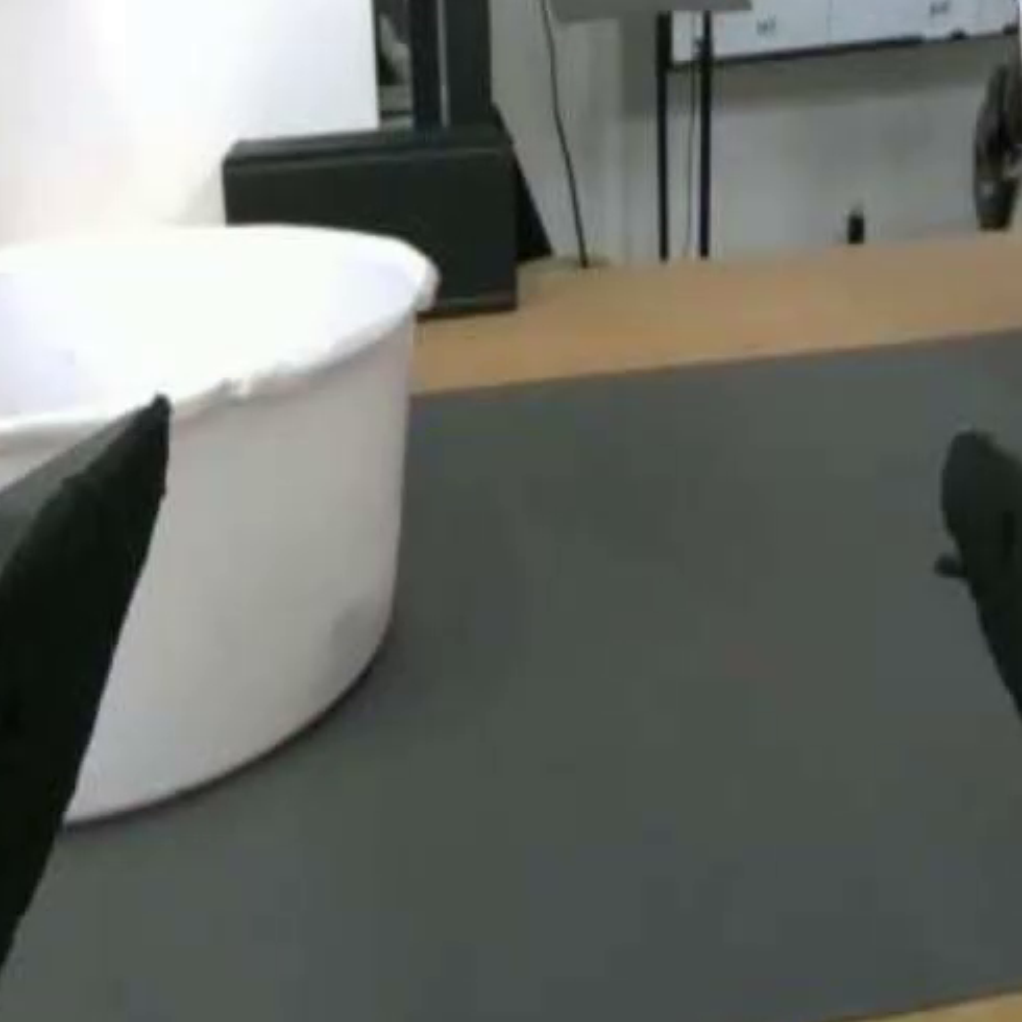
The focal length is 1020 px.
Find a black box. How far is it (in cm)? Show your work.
Pixel: (436, 186)
Opposite edges: (228, 220), (518, 220)
Span in the image = 518 - 228 = 290 px
Real span: about 20.2 cm
Distance from the camera = focal length * real span / span in the image = 1020 * 20.2 / 290 = 71.0 cm
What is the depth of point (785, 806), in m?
0.27
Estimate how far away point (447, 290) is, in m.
0.73
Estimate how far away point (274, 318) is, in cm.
42.2
